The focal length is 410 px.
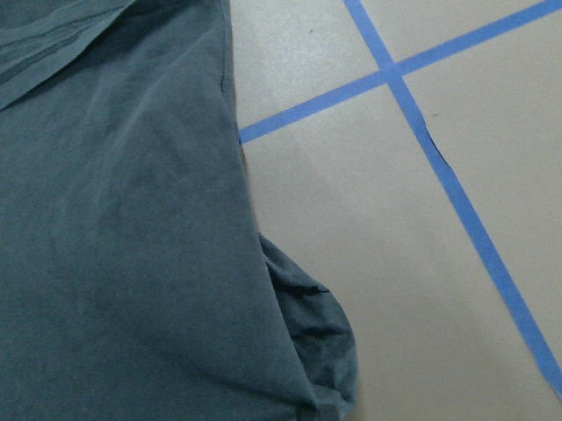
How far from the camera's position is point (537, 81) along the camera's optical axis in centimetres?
24.4

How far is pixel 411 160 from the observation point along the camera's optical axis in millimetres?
242

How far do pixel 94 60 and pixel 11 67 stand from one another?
0.190 ft

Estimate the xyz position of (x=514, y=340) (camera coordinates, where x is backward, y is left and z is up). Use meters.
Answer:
(-0.212, -0.121, -0.069)

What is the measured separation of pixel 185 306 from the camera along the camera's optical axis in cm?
21.6

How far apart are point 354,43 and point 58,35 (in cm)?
20.5

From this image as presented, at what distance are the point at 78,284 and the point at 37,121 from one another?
121 millimetres

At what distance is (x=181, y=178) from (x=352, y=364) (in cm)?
14.1

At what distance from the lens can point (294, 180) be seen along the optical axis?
0.813 feet

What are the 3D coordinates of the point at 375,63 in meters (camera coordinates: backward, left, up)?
(-0.260, -0.060, 0.093)

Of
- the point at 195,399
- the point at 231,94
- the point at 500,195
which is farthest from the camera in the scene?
the point at 231,94

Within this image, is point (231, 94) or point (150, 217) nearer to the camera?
point (150, 217)

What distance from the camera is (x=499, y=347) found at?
212 millimetres

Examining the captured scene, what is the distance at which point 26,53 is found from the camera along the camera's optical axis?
0.930 feet

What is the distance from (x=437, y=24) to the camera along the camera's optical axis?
261mm

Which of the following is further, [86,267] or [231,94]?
[231,94]

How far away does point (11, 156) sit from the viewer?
27.0 cm

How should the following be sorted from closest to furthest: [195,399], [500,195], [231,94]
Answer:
[195,399] < [500,195] < [231,94]

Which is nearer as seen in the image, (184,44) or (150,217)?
(150,217)

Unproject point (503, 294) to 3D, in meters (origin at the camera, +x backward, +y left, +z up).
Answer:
(-0.218, -0.119, -0.046)

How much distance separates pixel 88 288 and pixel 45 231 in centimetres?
4.9

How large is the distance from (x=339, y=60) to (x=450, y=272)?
14.8 cm

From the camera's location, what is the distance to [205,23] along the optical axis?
27.6 cm
